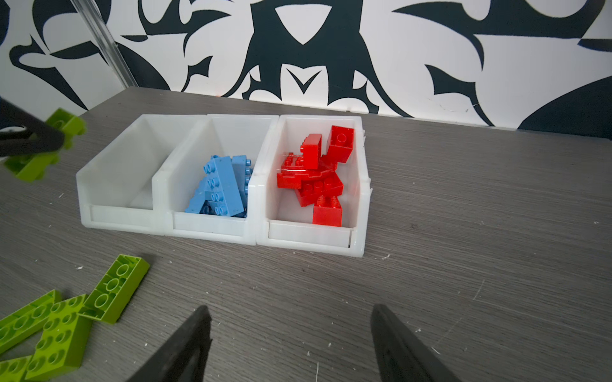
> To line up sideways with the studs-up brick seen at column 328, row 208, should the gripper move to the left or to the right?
right
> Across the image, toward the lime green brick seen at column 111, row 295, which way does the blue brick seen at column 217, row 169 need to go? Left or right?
left
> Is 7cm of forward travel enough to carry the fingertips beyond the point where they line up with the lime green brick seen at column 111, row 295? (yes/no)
No
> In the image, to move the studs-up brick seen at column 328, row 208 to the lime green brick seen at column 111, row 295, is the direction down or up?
down
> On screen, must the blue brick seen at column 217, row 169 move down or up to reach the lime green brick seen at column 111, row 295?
down
